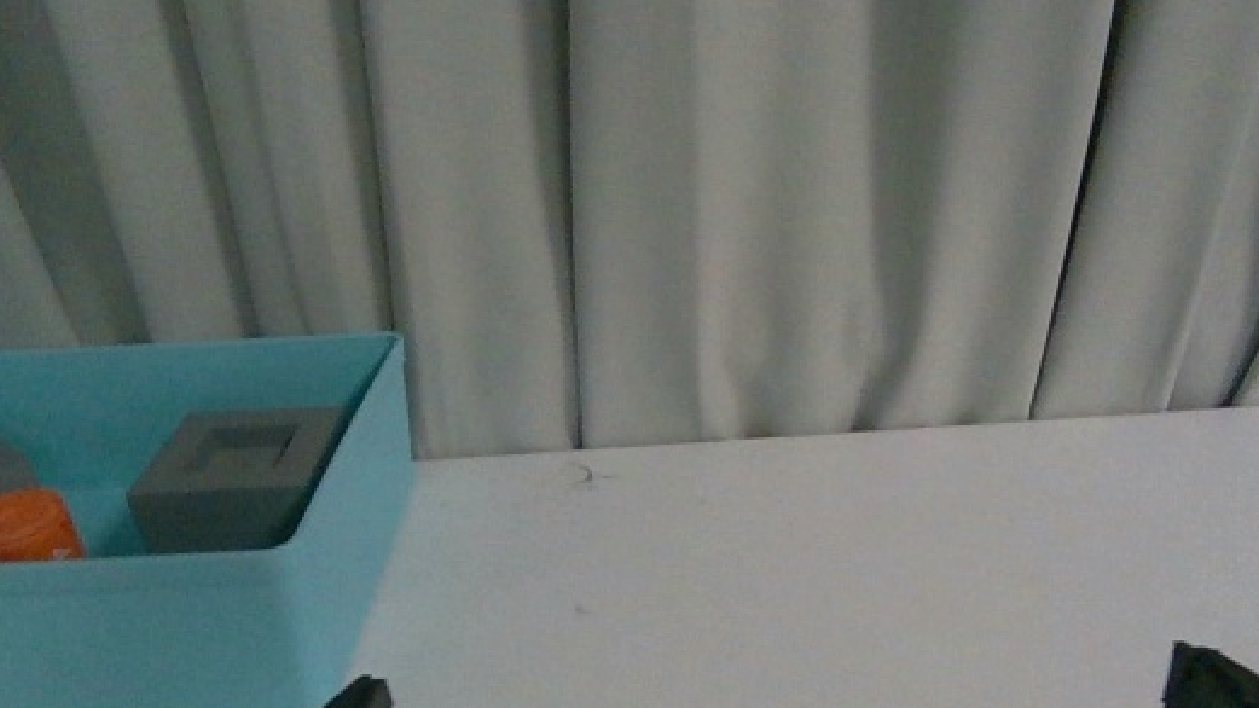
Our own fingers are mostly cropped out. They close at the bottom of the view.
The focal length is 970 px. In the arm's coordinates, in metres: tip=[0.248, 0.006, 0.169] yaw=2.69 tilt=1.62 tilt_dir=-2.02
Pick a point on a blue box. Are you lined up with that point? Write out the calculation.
Blue box: at (126, 636)
Spot straight below the gripper: below the image
Error right in the image ≈ -0.255 m
Error up in the image ≈ 0.264 m
Image right, in the arm's axes = (cos(yaw), sin(yaw)) = (cos(2.69), sin(2.69)) = (-0.900, 0.436)
Image up, in the arm's axes = (-sin(yaw), cos(yaw)) = (-0.436, -0.900)
Move = error right × image right + error up × image up = -0.255 × (-0.900, 0.436) + 0.264 × (-0.436, -0.900) = (0.114, -0.349) m
Target = tip + move = (0.248, 0.006) + (0.114, -0.349) = (0.362, -0.343) m
Length of the move = √(0.114² + (-0.349)²) = 0.367 m
Lined up (within 0.02 m)? 0.367 ≥ 0.02, so no
